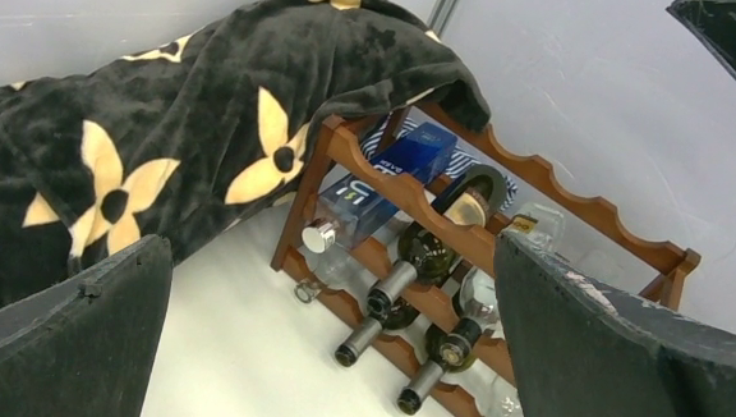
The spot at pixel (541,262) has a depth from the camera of 120 millimetres.
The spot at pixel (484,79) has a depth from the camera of 1028 millimetres.
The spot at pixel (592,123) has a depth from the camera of 901 millimetres.
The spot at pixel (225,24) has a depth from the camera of 649 millimetres.
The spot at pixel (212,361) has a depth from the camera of 667 millimetres.
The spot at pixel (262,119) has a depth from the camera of 620 millimetres.
